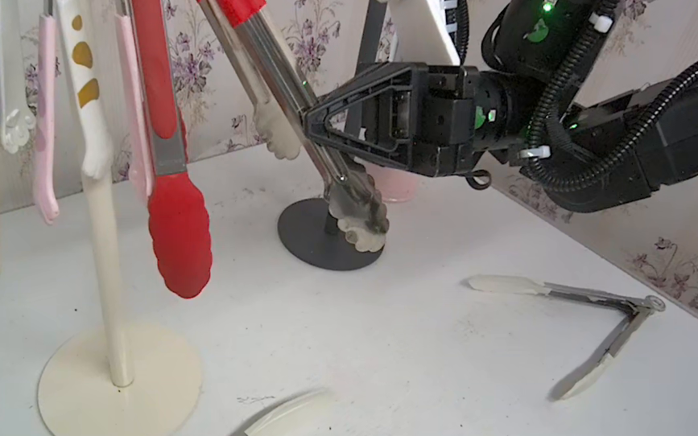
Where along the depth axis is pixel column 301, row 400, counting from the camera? About 48.7 cm.
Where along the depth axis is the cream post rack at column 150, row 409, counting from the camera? About 45.1 cm.
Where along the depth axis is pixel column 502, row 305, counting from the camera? About 65.7 cm.
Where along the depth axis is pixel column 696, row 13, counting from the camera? About 72.6 cm.
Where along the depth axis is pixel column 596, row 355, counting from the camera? About 62.4 cm.
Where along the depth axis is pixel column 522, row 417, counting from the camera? About 53.5 cm.
